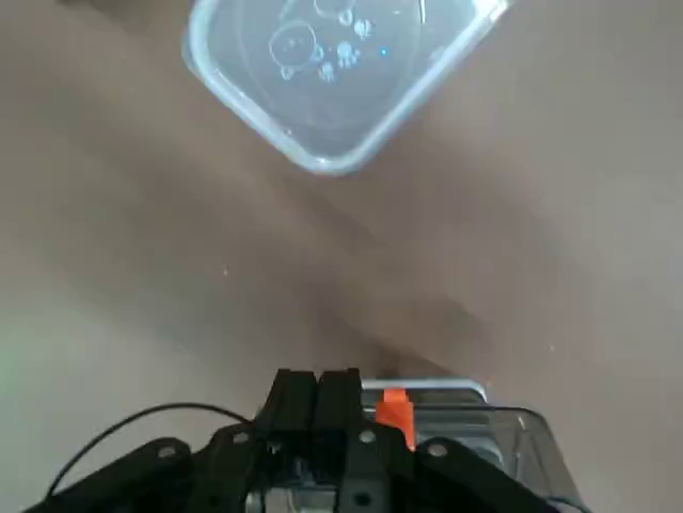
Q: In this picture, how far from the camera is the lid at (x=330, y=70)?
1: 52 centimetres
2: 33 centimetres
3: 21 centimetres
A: 3
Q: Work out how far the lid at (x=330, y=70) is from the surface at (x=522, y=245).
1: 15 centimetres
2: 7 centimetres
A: 1
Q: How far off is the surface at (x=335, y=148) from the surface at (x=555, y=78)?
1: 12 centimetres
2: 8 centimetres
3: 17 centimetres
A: 1
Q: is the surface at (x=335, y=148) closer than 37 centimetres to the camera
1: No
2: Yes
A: 2
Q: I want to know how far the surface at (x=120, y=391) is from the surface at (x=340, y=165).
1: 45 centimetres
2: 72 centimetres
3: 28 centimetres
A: 3
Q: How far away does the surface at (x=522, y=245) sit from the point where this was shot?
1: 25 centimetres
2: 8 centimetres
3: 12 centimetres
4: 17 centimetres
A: 1
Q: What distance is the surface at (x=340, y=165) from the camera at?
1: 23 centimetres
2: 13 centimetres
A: 1
